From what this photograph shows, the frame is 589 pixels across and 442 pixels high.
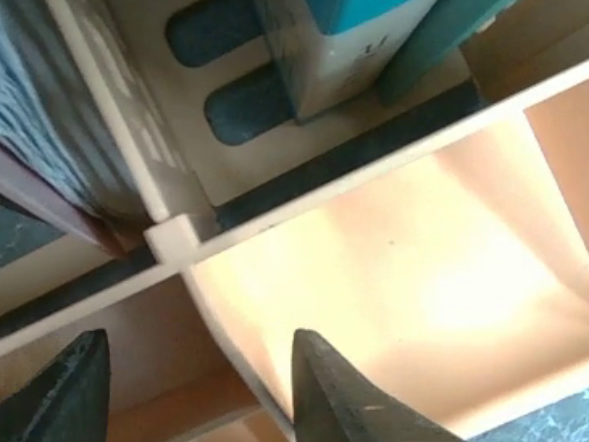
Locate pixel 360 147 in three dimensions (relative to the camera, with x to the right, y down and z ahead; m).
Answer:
(0.017, -0.019, 0.192)

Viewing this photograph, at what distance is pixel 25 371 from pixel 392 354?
0.101 metres

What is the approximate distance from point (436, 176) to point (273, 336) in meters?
0.060

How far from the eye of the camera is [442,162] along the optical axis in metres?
0.191

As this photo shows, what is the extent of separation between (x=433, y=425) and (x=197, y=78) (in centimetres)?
12.5

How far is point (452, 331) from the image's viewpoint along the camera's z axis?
0.627ft

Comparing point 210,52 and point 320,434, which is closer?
point 320,434

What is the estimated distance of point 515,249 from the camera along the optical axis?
192 millimetres

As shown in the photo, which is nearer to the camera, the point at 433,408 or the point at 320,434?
the point at 320,434

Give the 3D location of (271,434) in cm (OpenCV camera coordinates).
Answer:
(-0.6, 5.7, 18.4)

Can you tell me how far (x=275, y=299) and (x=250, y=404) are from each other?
0.094ft

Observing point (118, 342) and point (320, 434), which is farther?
point (118, 342)

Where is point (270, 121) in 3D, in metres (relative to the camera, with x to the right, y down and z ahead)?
(-0.007, -0.027, 0.193)

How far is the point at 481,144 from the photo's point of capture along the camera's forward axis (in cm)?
19.1

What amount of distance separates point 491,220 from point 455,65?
1.65 inches

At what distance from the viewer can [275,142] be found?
0.629 feet

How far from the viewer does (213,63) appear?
0.627ft

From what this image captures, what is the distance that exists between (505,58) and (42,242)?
0.423 ft

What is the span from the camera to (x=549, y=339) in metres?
0.190

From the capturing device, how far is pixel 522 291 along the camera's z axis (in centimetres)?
19.2

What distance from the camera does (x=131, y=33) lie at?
0.189 meters
